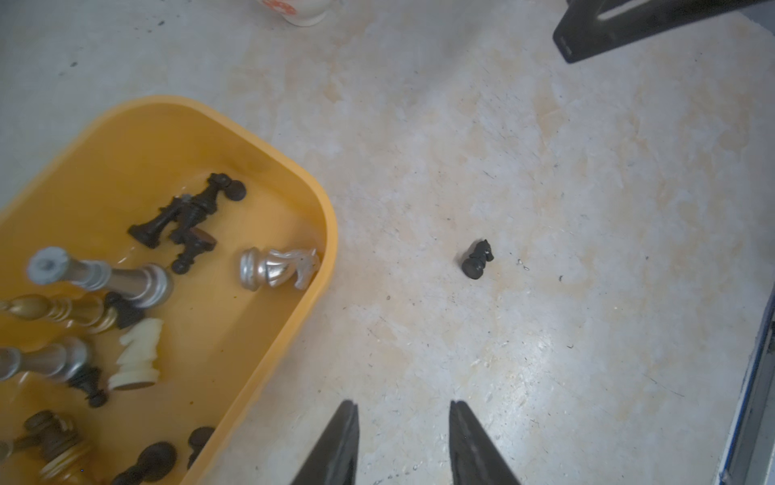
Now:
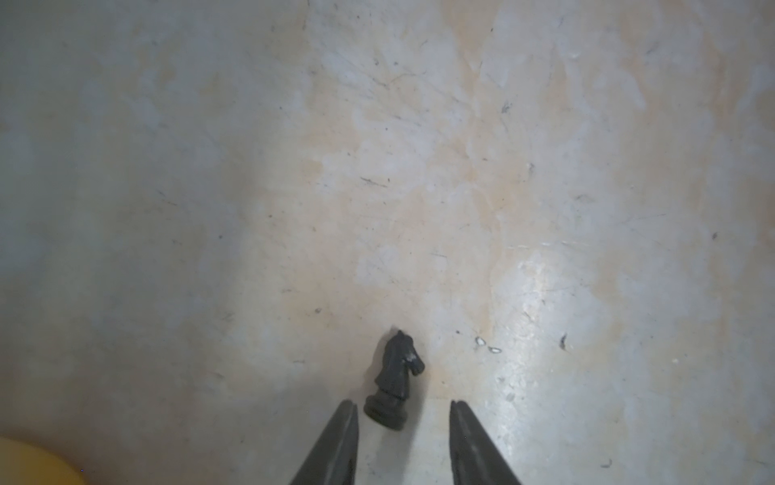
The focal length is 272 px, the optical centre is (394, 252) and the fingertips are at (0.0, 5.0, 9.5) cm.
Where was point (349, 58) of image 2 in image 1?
[491, 122]
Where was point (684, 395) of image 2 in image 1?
[618, 328]
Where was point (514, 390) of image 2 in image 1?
[531, 291]
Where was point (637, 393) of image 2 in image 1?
[593, 317]
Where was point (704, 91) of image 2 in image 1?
[653, 191]
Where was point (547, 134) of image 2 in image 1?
[573, 183]
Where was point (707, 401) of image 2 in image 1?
[629, 336]
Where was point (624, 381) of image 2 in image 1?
[588, 309]
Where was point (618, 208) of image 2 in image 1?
[600, 227]
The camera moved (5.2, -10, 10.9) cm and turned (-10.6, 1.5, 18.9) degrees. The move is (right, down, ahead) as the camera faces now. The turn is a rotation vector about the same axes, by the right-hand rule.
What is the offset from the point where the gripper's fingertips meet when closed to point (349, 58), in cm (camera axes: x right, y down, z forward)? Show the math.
Match in image 1: (491, 122)
Lens distortion: small
Without the rotation = (491, 122) rotated by (10.6, -1.5, -18.9) degrees = (433, 28)
Shift in x = 433 - 349 = 84 px
Pixels from centre = 433 - 394 = 39 px
Depth = (focal length * move right - pixels from centre * move ahead) / shift = (272 * 5.2 - 39 * 10.9) / 84 = (1414.4 - 425.1) / 84 = 989.3 / 84 = 11.8 cm
Right of the camera ≈ -1.9 cm
Down from the camera ≈ -8.0 cm
From the fingertips = (right, down, depth) - fingertips = (-1.9, -8.0, 11.8) - (0.0, 5.0, 9.5) = (-1.9, -13.0, 2.3) cm
Between the fingers? no
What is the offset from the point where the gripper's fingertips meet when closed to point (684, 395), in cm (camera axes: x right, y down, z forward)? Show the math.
Match in image 1: (618, 328)
Lens distortion: small
Without the rotation = (618, 328) rotated by (10.6, -1.5, -18.9) degrees = (608, 203)
Shift in y = 203 - 395 = -192 px
Pixels from centre = 203 - 252 = -49 px
Depth = (focal length * move down - pixels from centre * move ahead) / shift = (272 * (-10) - (-49) * 10.9) / (-192) = (-2720 - (-534.1)) / (-192) = -2185.9 / (-192) = 11.4 cm
Right of the camera ≈ 12.3 cm
Down from the camera ≈ 5.6 cm
From the fingertips = (right, down, depth) - fingertips = (12.3, 5.6, 11.4) - (0.0, 5.0, 9.5) = (12.3, 0.6, 1.9) cm
Between the fingers? no
